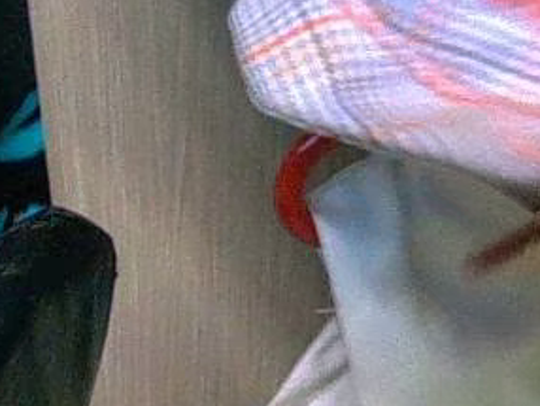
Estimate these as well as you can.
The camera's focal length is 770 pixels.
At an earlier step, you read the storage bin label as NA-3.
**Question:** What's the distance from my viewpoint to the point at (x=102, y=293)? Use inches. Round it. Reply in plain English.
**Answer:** Roughly 4 inches.

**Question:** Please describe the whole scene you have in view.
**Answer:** A brownish-grey wood-grain surface runs down the picture, with dark items and some teal patches along the left side. On the right, a checked fabric in white, blue and pinkish-red lies above a pale, whitish item. A glossy red curved piece shows between them, and a reddish-brown strip is at the right edge.

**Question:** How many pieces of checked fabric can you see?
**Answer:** Just one

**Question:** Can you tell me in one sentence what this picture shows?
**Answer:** It shows a blurry close-up of plaid fabric and a pale, whitish item with a curved red piece beside them, against a wood-grain surface with something dark on the left.

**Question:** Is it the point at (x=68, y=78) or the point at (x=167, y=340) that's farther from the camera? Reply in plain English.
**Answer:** The point at (x=167, y=340), by depth.

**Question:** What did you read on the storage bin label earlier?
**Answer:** The storage bin label read NA-3.

